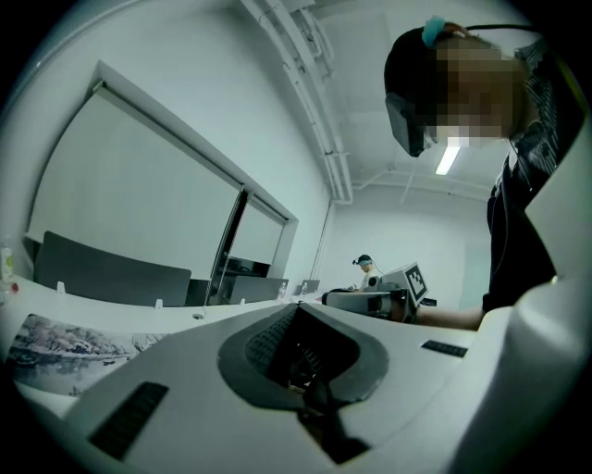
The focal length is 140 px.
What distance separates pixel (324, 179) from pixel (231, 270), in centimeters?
I'd say 209.6 centimeters.

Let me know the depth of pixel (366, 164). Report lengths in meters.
Around 2.527 meters.

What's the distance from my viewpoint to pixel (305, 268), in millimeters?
Roughly 2261 millimeters.

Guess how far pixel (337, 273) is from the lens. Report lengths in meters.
Roughly 2.603 meters.

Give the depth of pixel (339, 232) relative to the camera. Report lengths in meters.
That's 2.793 meters.

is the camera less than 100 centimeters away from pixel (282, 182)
no

